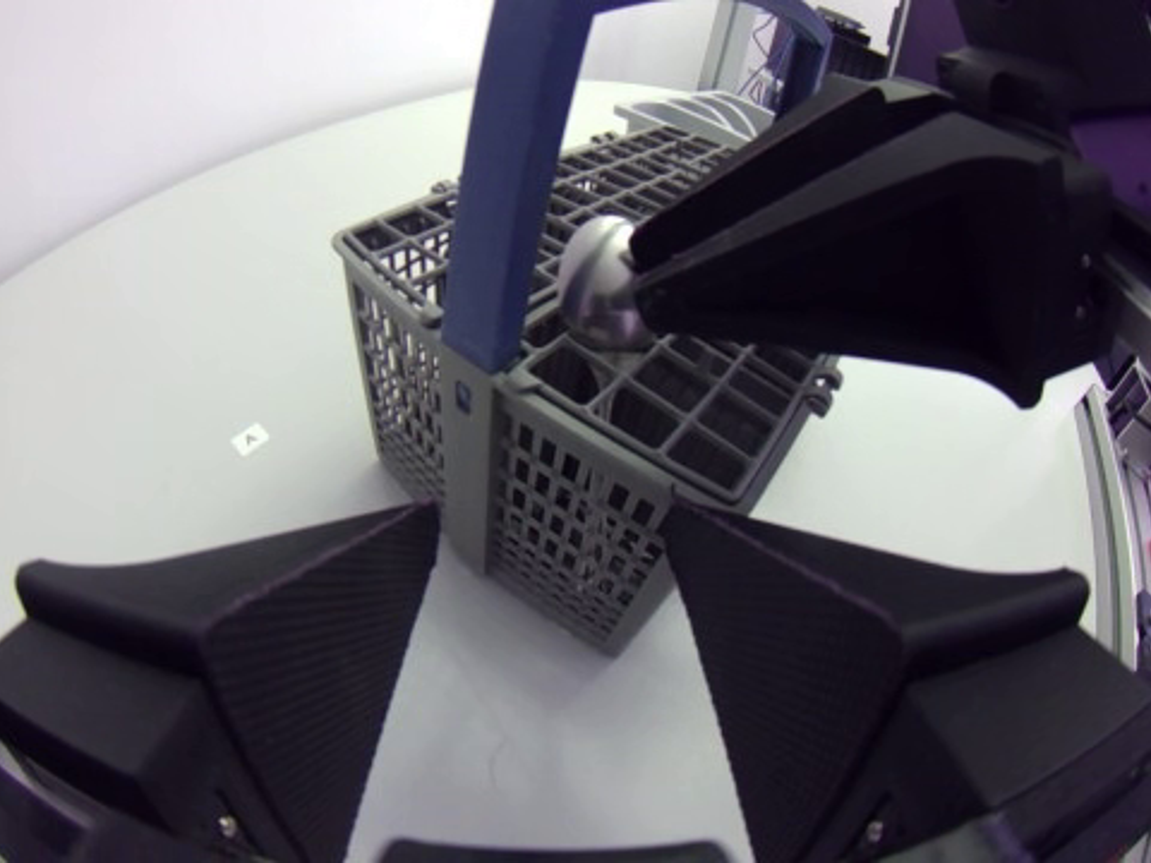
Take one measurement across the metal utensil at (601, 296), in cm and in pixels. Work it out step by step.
Real span ≈ 3.2 cm
Edges: (590, 222), (609, 348)
Span in pixels = √((609 - 590)² + (348 - 222)²) = 127 px
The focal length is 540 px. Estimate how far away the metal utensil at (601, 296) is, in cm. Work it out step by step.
Depth = focal length · real span / span in pixels = 540 · 3.2 / 127 = 13.6 cm
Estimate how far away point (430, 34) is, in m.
0.605
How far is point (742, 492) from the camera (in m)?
0.113
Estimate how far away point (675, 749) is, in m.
0.169
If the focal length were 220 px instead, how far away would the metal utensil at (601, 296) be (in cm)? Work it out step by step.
Depth = focal length · real span / span in pixels = 220 · 3.2 / 127 = 5.5 cm
